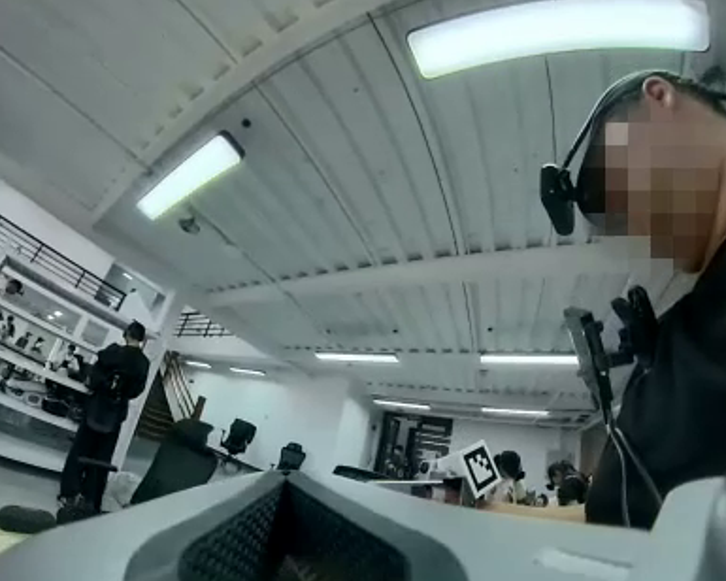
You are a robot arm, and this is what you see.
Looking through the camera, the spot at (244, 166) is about 1.97m away.
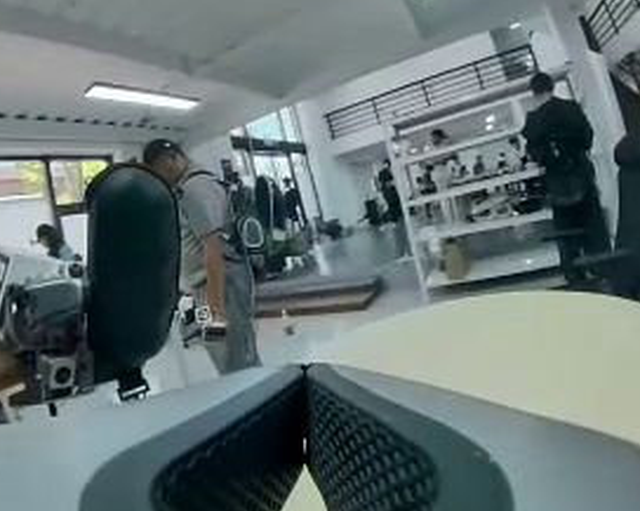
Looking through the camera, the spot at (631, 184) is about 1.40m away.
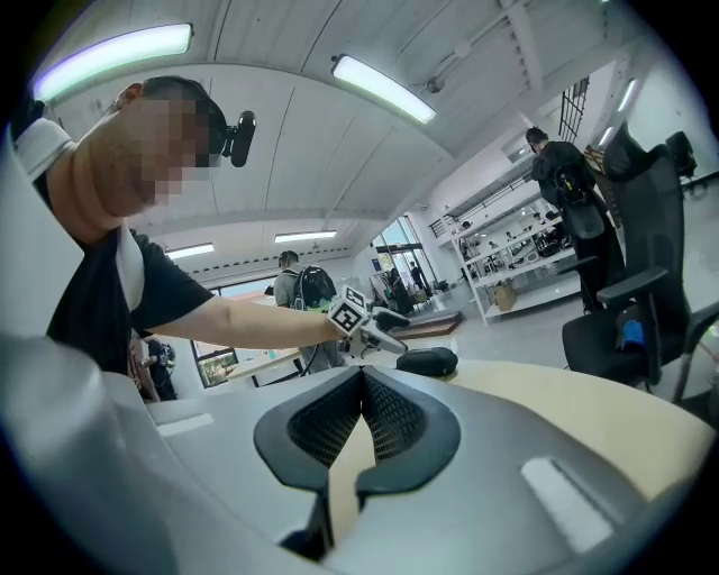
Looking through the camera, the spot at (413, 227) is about 6.18m away.
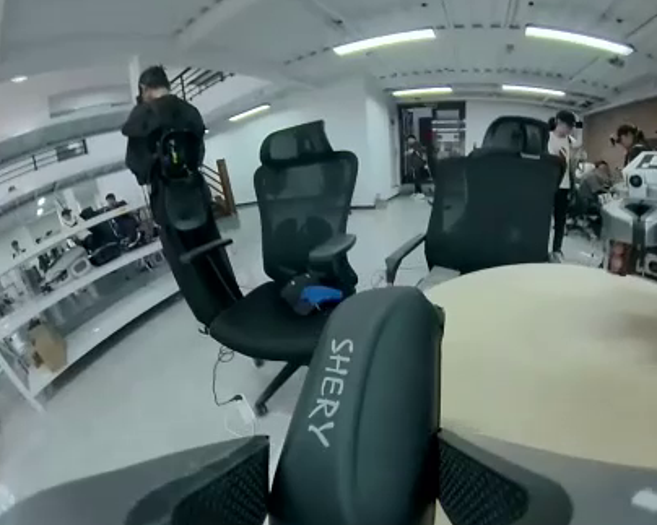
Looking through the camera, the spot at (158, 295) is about 2.16m away.
